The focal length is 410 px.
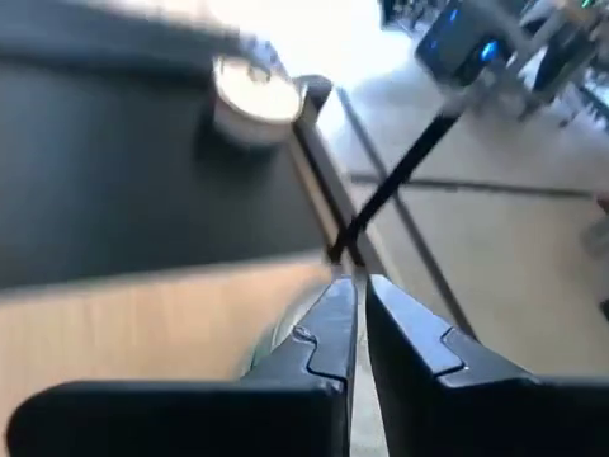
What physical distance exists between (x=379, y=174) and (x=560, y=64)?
207.8 centimetres

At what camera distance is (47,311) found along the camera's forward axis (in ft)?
0.62

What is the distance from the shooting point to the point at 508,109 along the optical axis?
3.08 metres

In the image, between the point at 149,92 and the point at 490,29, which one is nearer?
the point at 149,92

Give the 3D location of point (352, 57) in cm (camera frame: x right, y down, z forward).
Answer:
(29.5, -104.4, 250.3)

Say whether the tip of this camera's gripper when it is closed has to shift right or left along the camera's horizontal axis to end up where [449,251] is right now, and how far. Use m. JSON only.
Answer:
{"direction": "right", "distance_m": 0.626}

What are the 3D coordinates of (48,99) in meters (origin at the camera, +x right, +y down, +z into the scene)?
(-0.192, -0.097, 0.320)

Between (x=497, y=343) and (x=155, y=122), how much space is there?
1.60m

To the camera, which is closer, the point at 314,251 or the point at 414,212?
the point at 314,251

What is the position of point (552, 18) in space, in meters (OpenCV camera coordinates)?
(1.719, -1.455, 2.724)

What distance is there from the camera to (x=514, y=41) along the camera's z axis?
8.683 ft

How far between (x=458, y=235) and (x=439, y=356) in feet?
6.41

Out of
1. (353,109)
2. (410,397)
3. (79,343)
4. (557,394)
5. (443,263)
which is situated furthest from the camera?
(353,109)

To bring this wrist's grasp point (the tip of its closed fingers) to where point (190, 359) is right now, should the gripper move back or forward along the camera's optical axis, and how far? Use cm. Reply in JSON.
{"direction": "forward", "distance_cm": 9.3}

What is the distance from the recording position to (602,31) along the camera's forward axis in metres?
2.89

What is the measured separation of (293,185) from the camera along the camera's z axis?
378 mm

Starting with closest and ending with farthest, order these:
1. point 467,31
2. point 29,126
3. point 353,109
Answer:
1. point 29,126
2. point 353,109
3. point 467,31

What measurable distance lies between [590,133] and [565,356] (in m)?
2.78

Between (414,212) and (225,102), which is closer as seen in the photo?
(225,102)

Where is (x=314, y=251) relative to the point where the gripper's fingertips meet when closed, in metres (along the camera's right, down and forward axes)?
(-0.009, 0.001, 0.230)

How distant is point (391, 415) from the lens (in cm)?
8.2

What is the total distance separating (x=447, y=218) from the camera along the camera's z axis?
75.73 inches

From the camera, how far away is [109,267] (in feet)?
0.86

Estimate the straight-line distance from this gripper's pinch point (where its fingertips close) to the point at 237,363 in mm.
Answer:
122

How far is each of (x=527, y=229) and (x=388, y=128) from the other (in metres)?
0.94

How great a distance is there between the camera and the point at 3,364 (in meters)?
0.17

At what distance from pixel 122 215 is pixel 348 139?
176.9 cm
